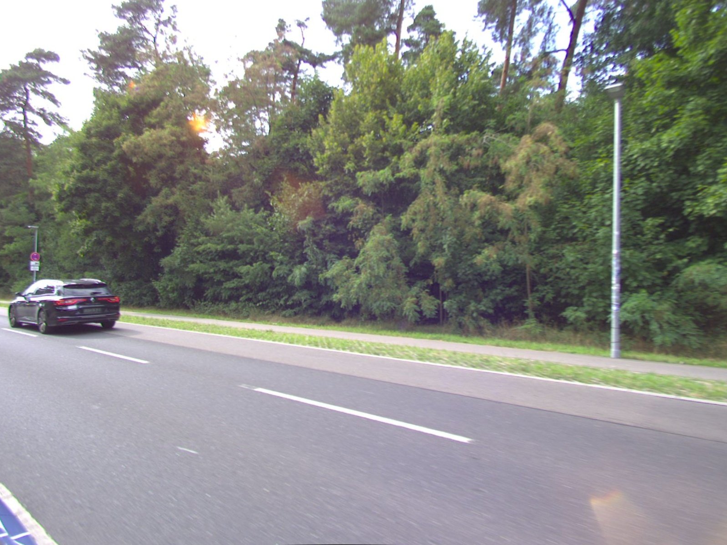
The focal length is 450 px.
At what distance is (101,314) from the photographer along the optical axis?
1071cm

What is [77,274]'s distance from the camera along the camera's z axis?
32.7m

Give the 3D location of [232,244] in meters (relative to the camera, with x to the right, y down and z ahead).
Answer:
(-6.68, -1.41, 22.88)

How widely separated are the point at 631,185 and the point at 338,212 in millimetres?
10396

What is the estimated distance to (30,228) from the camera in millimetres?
41574

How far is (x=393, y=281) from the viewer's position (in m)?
14.4

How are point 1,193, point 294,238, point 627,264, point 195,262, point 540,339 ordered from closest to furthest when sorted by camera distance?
point 627,264 → point 540,339 → point 294,238 → point 195,262 → point 1,193

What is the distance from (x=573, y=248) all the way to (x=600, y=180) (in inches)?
96.6

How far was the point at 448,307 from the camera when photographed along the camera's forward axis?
13.9 metres

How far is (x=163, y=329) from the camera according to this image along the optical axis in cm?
1352

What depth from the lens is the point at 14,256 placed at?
37871mm

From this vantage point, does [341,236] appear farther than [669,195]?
Yes

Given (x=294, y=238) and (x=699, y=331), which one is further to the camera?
(x=294, y=238)

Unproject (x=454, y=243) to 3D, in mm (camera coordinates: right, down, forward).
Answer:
(3143, -986, 15945)

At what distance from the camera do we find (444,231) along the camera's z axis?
16.4 metres

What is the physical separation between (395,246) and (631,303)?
250 inches

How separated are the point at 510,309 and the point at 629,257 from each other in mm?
5030

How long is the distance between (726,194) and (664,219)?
4.45 ft

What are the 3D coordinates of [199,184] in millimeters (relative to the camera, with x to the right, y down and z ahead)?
(-8326, -4327, 22612)

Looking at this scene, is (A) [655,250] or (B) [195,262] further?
(B) [195,262]

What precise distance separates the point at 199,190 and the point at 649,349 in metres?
19.9

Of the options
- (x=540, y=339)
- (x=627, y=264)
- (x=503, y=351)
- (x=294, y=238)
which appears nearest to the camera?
(x=503, y=351)

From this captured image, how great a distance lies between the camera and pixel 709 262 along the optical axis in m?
11.7
